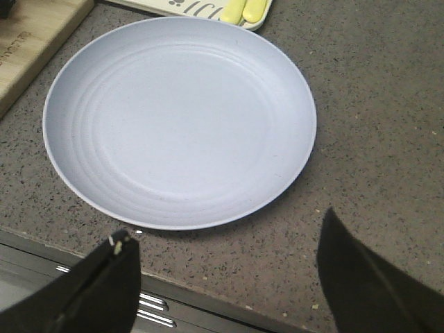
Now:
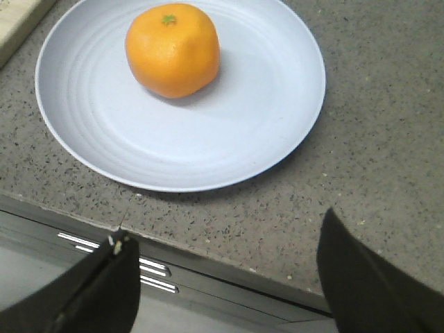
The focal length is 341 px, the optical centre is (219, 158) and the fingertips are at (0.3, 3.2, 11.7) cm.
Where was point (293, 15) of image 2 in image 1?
[286, 58]
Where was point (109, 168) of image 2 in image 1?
[110, 206]
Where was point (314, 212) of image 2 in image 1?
[308, 248]
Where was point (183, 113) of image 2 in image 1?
[181, 150]
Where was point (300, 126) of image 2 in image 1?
[294, 163]
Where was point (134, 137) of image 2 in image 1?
[135, 175]
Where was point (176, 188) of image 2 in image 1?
[175, 226]
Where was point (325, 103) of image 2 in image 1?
[316, 140]
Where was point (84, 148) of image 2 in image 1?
[86, 186]
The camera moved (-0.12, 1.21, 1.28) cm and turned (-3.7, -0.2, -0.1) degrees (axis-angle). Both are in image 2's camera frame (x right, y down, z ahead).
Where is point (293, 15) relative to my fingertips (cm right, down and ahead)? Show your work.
Same point in image 1: (286, 58)
Lens distortion: small
With the camera's turn undone = (286, 58) rotated by (3.7, 0.2, 0.1) degrees = (289, 34)
Parallax in y = 34 - 15 = 19 px
Pixels from centre = 34 - 158 = -124 px
Depth = (focal length * move down - pixels from centre * move ahead) / parallax = (341 * 1.21 - (-124) * 1.28) / 19 = (412.61 - (-158.72)) / 19 = 571.33 / 19 = 30.1 cm
Right of the camera = (x - centre x) * depth / focal length = (293 - 219) * 30.1 / 341 = 6.5 cm
Down from the camera = (y - centre y) * depth / focal length = (15 - 158) * 30.1 / 341 = -12.6 cm
Offset = (right, down, depth) - fingertips = (6.5, -12.6, 30.1) - (0.3, 3.2, 11.7) = (6.2, -15.8, 18.4) cm
Between the fingers? no
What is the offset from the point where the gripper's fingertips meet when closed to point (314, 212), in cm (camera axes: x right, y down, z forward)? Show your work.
Same point in image 1: (308, 248)
Lens distortion: small
With the camera's turn undone = (308, 248) rotated by (3.7, 0.2, 0.1) degrees = (308, 225)
Parallax in y = 225 - 212 = 13 px
Pixels from centre = 225 - 158 = 67 px
Depth = (focal length * move down - pixels from centre * move ahead) / parallax = (341 * 1.21 - 67 * 1.28) / 13 = (412.61 - 85.76) / 13 = 326.85 / 13 = 25.1 cm
Right of the camera = (x - centre x) * depth / focal length = (314 - 219) * 25.1 / 341 = 7.0 cm
Down from the camera = (y - centre y) * depth / focal length = (212 - 158) * 25.1 / 341 = 4.0 cm
Offset = (right, down, depth) - fingertips = (7.0, 4.0, 25.1) - (0.3, 3.2, 11.7) = (6.7, 0.8, 13.4) cm
Between the fingers? no
